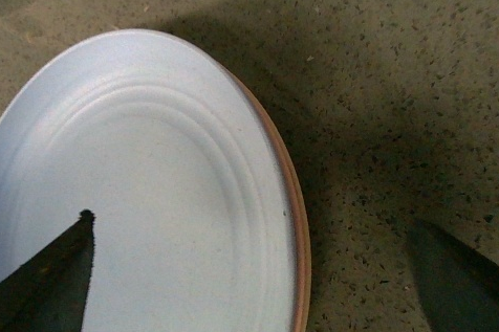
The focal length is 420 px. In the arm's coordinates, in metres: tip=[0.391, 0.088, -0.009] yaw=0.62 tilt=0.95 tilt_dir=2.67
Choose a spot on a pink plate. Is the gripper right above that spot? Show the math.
Pink plate: pixel (295, 226)
Where the gripper would land: (345, 243)
Offset right in the picture ~ -0.008 m
Offset up in the picture ~ 0.004 m
Picture right, in the arm's axes = (cos(yaw), sin(yaw)) = (cos(0.62), sin(0.62)) = (0.814, 0.581)
Picture up, in the arm's axes = (-sin(yaw), cos(yaw)) = (-0.581, 0.814)
Move = offset right * picture right + offset up * picture up = -0.008 * (0.814, 0.581) + 0.004 * (-0.581, 0.814) = (-0.009, -0.001) m
New position = tip + move = (0.391, 0.088) + (-0.009, -0.001) = (0.382, 0.087) m
Length of the move = sqrt((-0.009)**2 + (-0.001)**2) = 0.009 m
Lined up (within 0.02 m)? 0.009 < 0.02, so yes
